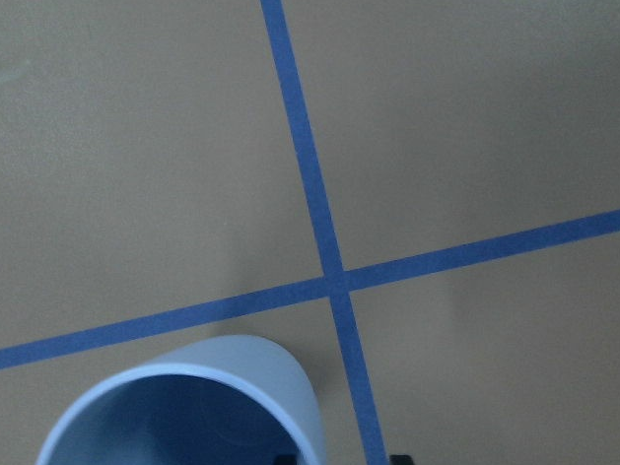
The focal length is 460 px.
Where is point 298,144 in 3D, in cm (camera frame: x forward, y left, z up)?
(23.0, 0.6, 4.4)

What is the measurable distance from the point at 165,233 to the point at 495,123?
173 mm

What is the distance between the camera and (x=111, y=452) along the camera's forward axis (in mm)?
155

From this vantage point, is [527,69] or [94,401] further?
[527,69]

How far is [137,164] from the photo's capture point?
0.236m

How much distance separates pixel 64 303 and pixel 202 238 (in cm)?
8.0

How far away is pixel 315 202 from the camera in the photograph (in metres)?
0.228

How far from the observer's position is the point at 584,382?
0.218m

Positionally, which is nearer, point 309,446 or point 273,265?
point 309,446

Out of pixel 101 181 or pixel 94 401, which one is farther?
pixel 101 181

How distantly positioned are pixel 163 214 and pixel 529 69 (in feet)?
0.640

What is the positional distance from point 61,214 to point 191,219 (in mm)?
69

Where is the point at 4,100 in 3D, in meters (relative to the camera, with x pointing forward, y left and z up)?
(0.243, 0.162, 0.070)

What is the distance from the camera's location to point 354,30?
229 millimetres

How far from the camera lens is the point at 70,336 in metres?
0.236

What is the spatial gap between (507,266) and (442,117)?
0.259 feet

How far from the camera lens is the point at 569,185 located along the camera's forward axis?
0.721ft

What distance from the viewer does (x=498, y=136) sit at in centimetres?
22.3

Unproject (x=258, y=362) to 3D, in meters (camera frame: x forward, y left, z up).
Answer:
(0.169, 0.019, -0.048)

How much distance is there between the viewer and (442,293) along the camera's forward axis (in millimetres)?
223

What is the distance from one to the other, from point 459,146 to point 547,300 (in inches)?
3.37
